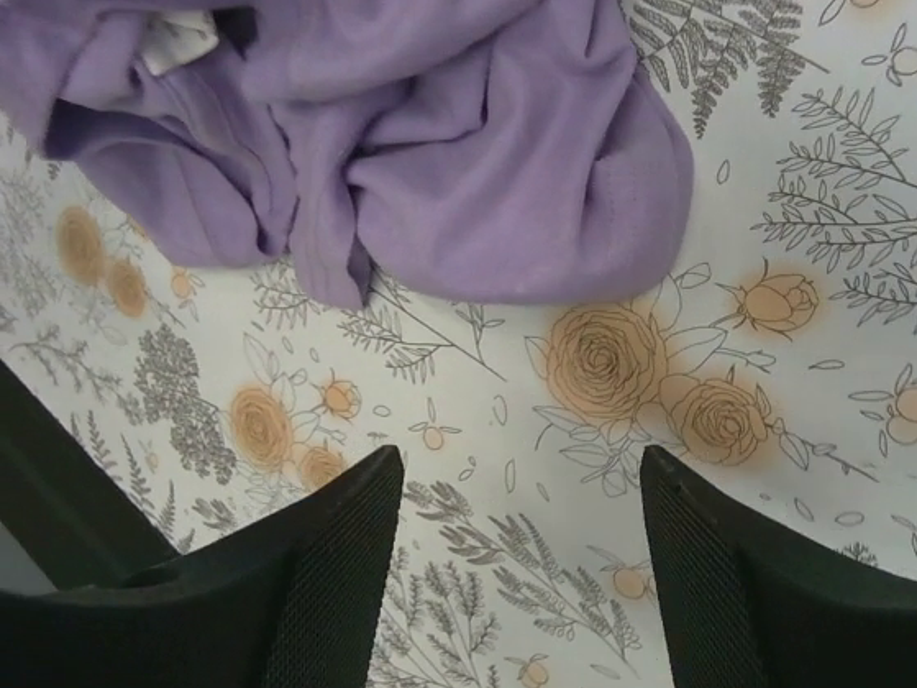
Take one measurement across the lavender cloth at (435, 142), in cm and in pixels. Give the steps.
Real span ≈ 20.2 cm
Endpoints: (40, 142), (686, 142)
Span in pixels = 686 - 40 = 646 px
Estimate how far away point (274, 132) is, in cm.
21.1
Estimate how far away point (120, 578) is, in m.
0.382
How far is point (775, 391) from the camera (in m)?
0.185
